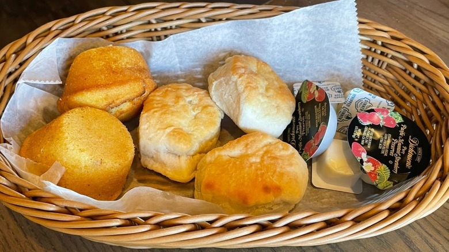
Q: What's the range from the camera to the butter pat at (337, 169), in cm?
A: 34.4 cm from the camera.
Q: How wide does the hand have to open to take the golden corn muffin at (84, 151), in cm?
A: Just about 5.7 cm.
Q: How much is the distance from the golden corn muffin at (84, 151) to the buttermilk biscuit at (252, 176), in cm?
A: It comes to 9.2 cm.
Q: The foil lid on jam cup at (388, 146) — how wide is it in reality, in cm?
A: Something like 4.9 cm.
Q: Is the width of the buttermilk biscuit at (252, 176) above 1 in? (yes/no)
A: yes
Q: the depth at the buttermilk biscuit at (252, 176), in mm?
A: 318 mm, roughly.
